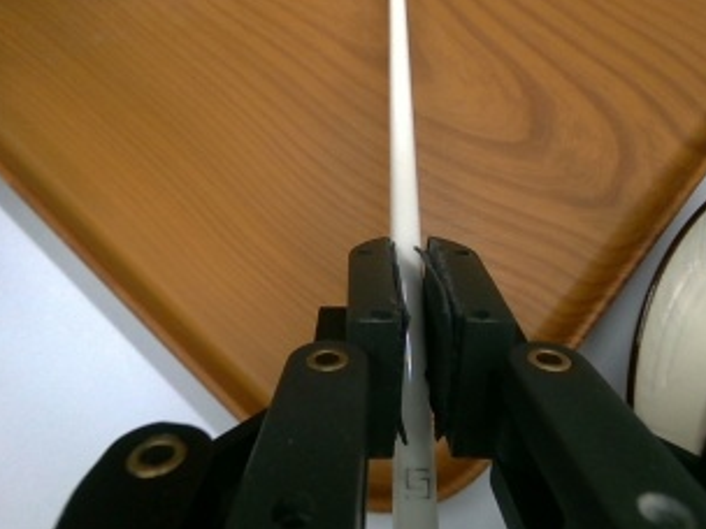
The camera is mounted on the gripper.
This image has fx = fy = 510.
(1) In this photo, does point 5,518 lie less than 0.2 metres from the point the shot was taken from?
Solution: Yes
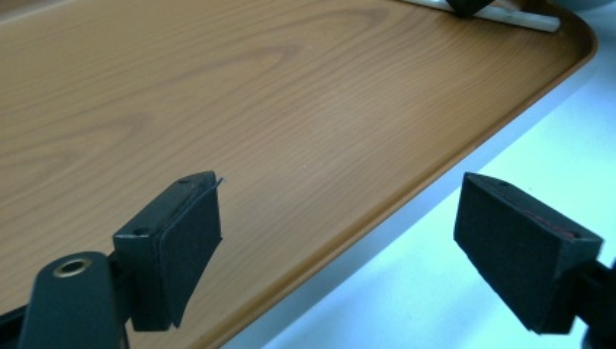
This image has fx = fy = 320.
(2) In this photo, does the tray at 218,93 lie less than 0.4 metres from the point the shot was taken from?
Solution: Yes
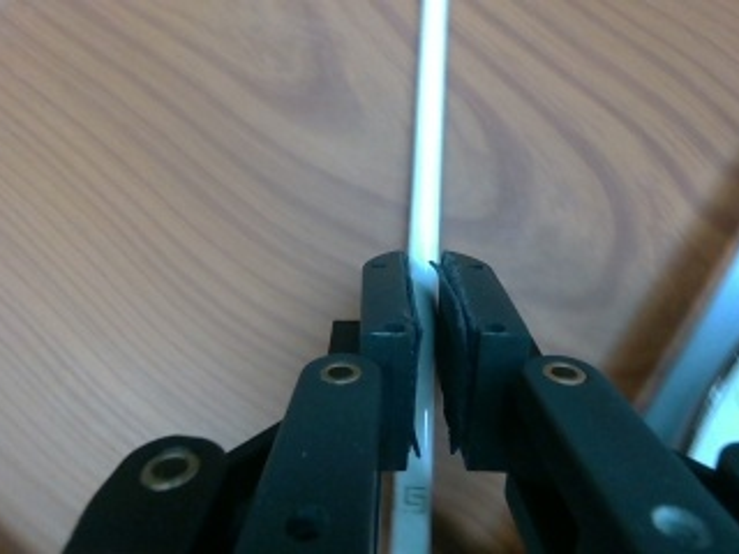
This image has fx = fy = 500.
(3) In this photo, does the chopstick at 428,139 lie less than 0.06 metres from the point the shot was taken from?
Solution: No
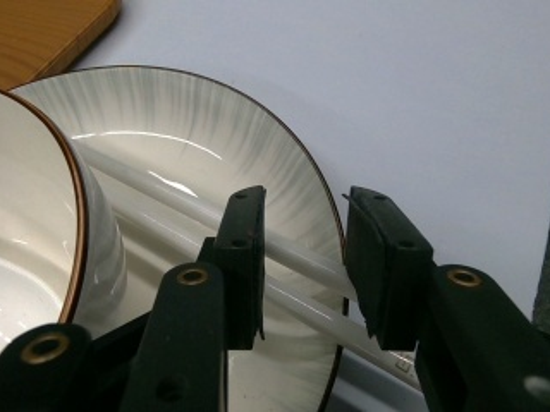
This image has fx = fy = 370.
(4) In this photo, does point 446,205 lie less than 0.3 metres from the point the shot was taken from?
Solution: Yes
